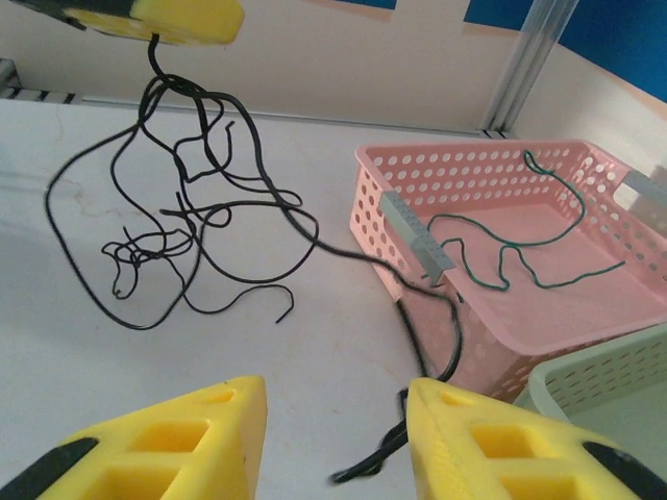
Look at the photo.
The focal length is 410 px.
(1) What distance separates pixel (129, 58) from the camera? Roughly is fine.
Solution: 54 cm
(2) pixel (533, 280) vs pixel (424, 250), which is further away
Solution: pixel (533, 280)
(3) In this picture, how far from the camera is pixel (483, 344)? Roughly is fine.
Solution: 23 cm
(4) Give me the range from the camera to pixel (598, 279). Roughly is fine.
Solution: 39 cm
